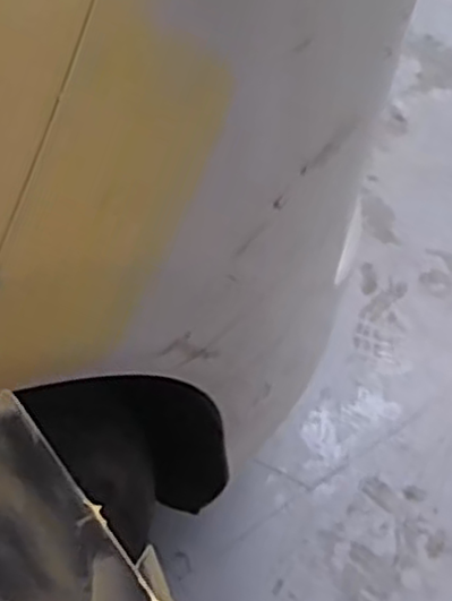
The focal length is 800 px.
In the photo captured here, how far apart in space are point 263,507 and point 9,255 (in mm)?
877

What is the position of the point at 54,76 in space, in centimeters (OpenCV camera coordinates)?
(-5.7, -7.4, 26.7)

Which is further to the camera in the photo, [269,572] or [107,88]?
[269,572]

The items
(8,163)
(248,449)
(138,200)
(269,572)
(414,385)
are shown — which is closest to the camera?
(8,163)

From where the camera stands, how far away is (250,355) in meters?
0.591

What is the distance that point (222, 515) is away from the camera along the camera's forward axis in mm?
1079

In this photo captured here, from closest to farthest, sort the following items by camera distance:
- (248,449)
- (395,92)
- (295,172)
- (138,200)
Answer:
(138,200) → (295,172) → (248,449) → (395,92)

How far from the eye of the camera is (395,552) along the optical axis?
108.8 cm

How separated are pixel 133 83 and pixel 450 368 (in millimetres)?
1101

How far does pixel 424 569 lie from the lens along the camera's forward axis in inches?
42.36

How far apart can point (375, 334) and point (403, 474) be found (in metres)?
0.252

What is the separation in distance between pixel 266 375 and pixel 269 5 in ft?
1.190

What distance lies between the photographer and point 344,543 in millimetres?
1085

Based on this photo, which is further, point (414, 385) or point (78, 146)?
point (414, 385)

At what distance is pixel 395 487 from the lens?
3.780 feet

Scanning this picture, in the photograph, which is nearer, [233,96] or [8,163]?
[8,163]

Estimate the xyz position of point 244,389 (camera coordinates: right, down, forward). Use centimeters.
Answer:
(1.4, 7.1, 62.9)

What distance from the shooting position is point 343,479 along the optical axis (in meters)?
1.150

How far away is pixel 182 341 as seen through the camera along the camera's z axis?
0.459 metres

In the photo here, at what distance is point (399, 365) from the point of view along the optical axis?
1295mm

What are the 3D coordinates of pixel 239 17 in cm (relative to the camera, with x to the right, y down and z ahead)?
(0.5, -11.4, 32.9)

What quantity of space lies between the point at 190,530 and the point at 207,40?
0.849m

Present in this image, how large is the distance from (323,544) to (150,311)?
0.769 metres
